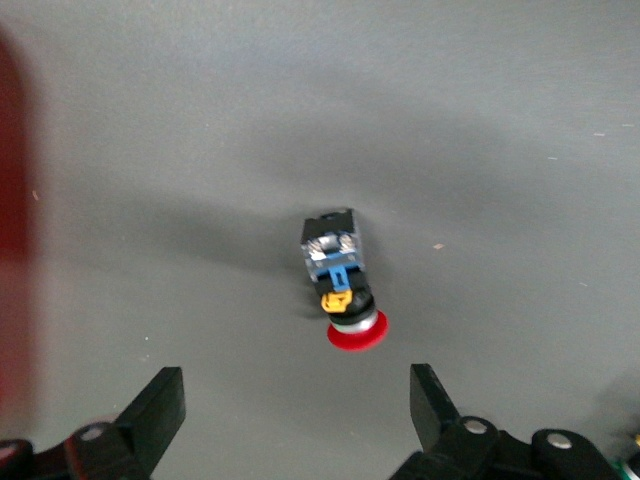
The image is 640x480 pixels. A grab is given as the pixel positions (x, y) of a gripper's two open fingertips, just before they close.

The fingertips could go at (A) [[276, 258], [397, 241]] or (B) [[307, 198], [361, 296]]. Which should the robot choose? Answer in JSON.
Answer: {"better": "A", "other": "finger_hits_object"}

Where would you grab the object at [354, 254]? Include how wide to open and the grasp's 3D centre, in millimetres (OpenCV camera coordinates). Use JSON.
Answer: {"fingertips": [[303, 281], [387, 266]], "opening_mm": 51, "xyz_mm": [13, 18, 232]}

